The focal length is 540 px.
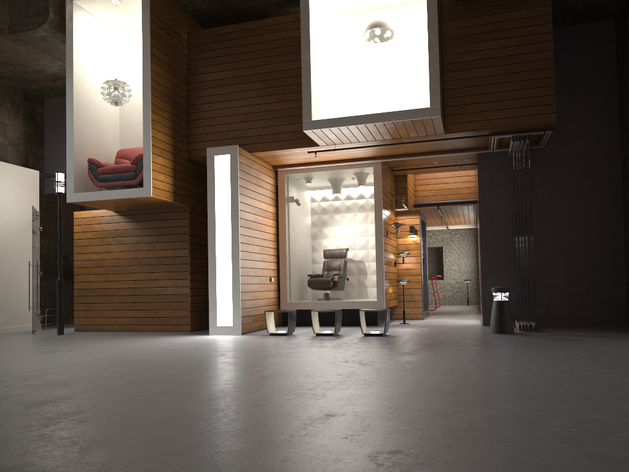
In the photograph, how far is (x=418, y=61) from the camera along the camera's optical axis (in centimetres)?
933

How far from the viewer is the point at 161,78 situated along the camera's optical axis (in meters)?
8.92

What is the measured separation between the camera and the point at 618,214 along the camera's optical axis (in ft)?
29.3

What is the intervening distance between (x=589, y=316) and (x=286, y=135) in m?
5.87

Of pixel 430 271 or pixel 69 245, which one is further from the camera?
pixel 430 271

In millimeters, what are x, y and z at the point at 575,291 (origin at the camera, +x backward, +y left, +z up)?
(-9081, -4363, -474)

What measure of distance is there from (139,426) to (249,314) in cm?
602

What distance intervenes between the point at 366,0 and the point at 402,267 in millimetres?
5153

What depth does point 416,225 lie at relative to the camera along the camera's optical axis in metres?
11.4

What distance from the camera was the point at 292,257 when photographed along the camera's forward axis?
1072cm

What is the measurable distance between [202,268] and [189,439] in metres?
7.41

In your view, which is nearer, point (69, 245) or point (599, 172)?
point (599, 172)

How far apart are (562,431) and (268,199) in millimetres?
7904

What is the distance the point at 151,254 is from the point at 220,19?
454 cm

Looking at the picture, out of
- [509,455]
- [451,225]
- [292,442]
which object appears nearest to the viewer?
[509,455]

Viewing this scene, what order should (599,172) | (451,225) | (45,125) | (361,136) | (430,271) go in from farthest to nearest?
(430,271)
(451,225)
(45,125)
(599,172)
(361,136)

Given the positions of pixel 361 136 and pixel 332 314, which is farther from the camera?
pixel 332 314

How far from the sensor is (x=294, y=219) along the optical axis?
10.9 metres

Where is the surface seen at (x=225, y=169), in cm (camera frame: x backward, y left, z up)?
(-891, 145, 154)

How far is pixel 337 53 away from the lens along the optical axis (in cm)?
974

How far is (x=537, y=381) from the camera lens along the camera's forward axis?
164 inches

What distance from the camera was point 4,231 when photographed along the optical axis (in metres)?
10.2

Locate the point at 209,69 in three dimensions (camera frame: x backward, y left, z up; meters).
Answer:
(-9.60, 1.86, 3.42)
